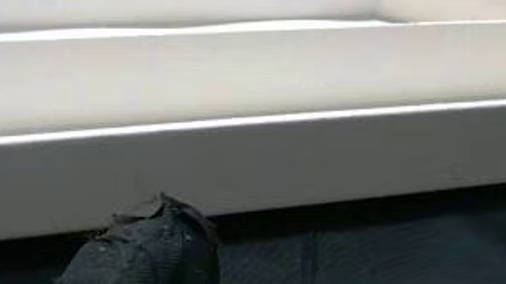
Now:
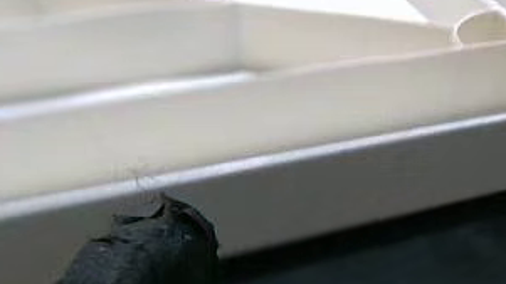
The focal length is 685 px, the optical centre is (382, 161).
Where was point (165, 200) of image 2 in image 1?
on the gripper
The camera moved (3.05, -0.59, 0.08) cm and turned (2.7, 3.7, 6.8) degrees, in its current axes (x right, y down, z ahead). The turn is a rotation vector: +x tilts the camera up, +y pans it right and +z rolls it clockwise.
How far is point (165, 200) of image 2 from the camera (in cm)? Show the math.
In image 1: it moves with the camera, so can't triangulate
Estimated depth ≈ 9.3 cm
